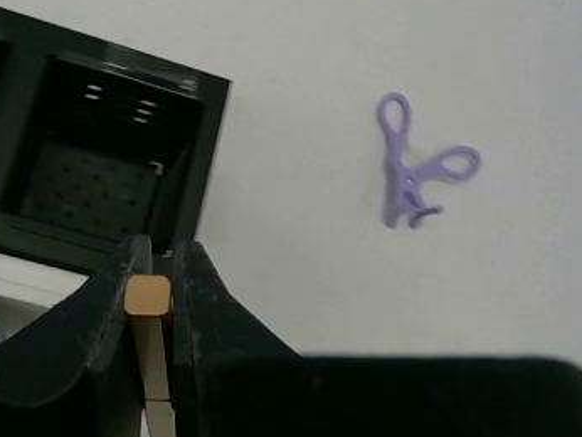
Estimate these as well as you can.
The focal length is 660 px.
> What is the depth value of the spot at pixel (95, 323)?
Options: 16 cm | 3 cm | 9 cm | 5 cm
9 cm
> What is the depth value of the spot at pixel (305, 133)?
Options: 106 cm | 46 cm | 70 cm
46 cm
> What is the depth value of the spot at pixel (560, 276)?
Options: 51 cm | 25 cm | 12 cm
51 cm
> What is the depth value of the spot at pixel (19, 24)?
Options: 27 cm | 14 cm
27 cm
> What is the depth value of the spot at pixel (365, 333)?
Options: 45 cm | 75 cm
45 cm
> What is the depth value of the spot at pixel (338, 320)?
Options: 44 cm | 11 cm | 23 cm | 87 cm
44 cm
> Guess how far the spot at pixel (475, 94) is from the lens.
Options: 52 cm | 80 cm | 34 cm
52 cm
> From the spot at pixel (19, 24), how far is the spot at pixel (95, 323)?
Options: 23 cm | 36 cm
23 cm
